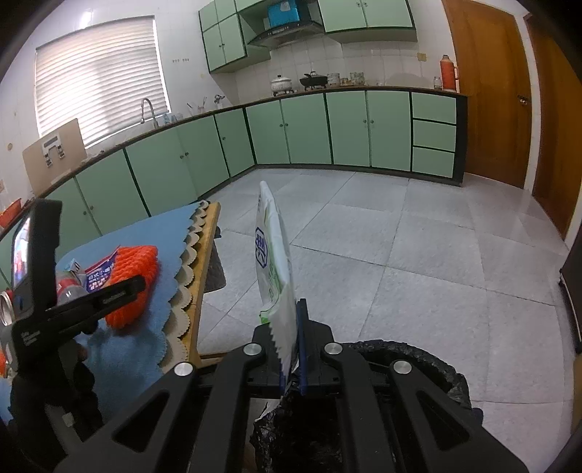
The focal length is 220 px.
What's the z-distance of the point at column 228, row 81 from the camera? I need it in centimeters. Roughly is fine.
about 226 centimeters
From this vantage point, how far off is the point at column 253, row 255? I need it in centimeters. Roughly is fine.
about 112 centimeters
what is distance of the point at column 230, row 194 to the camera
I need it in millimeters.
about 1889 millimeters
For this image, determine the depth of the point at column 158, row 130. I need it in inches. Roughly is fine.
about 53 inches
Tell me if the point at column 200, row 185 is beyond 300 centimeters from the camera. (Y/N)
N
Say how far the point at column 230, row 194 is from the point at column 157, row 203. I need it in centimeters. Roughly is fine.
about 65 centimeters
